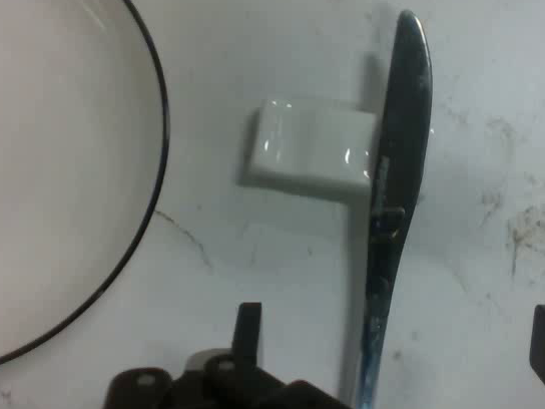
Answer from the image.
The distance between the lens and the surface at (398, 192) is 232 mm.
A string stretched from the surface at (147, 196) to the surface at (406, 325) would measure 113 mm.
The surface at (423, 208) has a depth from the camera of 245 mm.
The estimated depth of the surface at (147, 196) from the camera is 229 mm.
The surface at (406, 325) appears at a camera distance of 240 mm.
